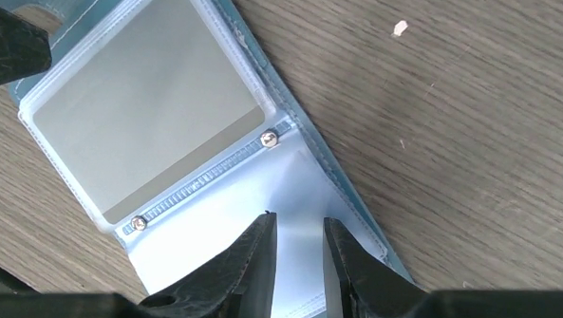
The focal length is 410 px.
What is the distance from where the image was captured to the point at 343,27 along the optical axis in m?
0.14

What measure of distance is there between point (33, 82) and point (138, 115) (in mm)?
48

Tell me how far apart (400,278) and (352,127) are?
0.07 meters

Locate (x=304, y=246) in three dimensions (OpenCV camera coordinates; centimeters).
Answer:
(0.9, 3.4, 15.6)

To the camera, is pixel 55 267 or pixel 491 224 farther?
pixel 55 267

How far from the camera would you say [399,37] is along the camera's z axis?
0.435ft

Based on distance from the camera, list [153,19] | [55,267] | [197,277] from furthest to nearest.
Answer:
[55,267]
[153,19]
[197,277]

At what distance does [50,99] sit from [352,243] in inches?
5.31

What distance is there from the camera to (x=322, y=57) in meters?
0.14

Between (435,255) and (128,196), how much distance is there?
0.402 ft

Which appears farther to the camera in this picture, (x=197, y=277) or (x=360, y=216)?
(x=360, y=216)

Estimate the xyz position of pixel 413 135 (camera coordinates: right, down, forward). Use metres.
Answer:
(0.045, -0.008, 0.138)

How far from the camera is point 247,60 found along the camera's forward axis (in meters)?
0.15

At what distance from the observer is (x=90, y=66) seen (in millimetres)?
162

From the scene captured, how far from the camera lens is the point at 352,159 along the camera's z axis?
0.15 meters

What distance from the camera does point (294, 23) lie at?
142mm

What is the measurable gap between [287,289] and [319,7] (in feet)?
0.35

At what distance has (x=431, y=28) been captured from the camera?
129 mm

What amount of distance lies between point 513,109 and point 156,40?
124mm

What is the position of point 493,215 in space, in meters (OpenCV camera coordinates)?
(0.073, 0.019, 0.136)

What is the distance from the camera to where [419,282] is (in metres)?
0.15

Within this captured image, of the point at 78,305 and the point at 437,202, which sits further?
the point at 437,202

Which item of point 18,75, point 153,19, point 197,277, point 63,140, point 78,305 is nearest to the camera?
point 78,305
